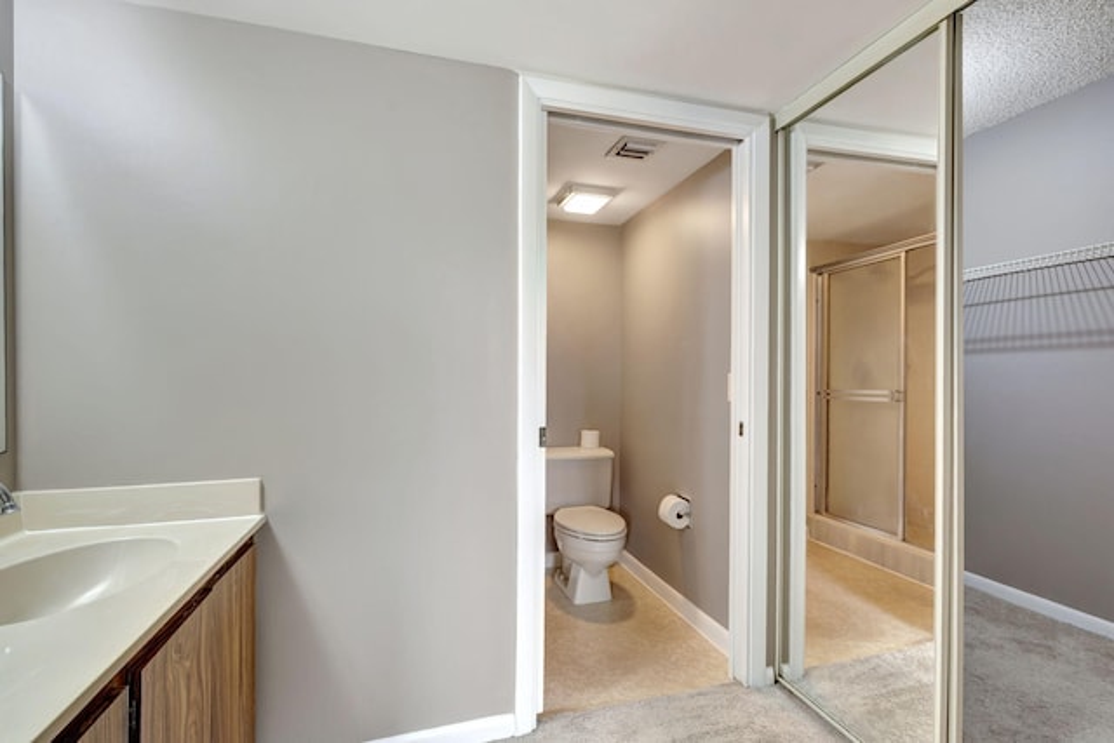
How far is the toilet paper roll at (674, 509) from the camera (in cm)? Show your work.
Endpoints: (676, 493), (676, 530)
True size ≈ 18.7 cm
Size in the image = 530 − 493 = 37 px
Focal length ≈ 500 px
Distance = focal length × true size / size in the image = 500 × 18.7 / 37 = 252.7 cm
